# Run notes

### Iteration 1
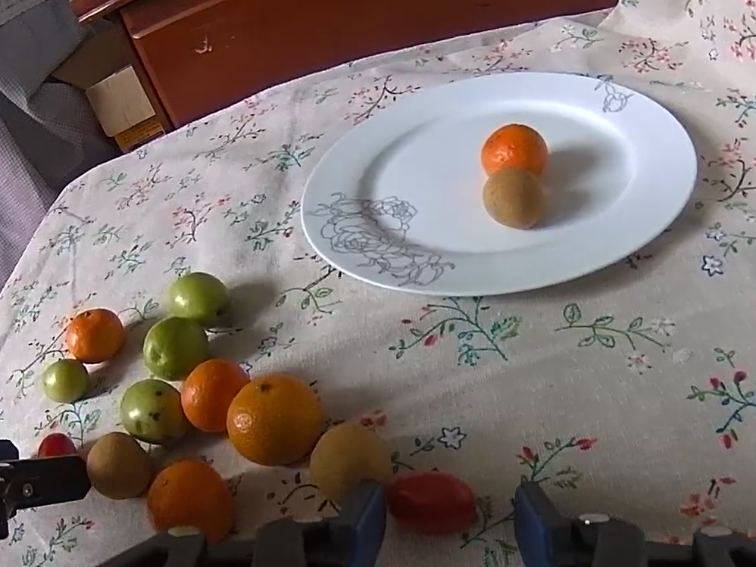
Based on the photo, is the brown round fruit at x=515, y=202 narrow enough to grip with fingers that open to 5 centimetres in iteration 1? Yes
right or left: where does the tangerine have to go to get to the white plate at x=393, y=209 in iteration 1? Right

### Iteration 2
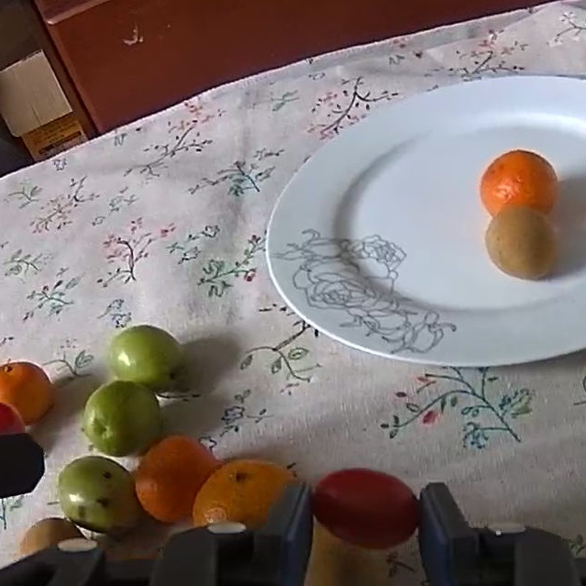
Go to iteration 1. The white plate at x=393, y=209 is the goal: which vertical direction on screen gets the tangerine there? Up
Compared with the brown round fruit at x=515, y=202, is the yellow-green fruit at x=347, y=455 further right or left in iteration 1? Left
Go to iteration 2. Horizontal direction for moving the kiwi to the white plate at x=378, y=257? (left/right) Left
